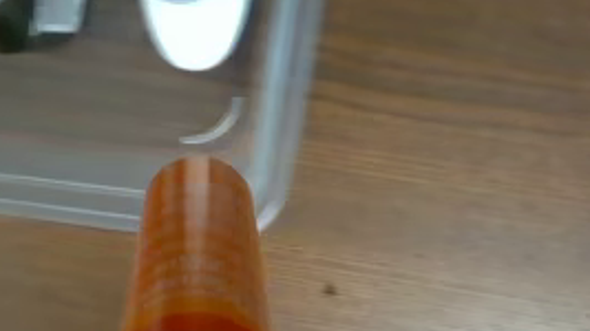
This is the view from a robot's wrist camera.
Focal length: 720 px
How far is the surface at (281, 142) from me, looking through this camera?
Close to 329 millimetres.
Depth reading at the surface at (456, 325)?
That's 348 millimetres.
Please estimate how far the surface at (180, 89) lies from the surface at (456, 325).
Approximately 168 millimetres.
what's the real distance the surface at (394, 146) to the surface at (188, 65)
Best guess: 133 millimetres.
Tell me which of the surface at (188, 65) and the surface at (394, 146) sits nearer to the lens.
Closer: the surface at (188, 65)
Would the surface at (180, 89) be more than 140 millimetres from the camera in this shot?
yes
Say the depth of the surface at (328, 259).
Looks like 339 millimetres.
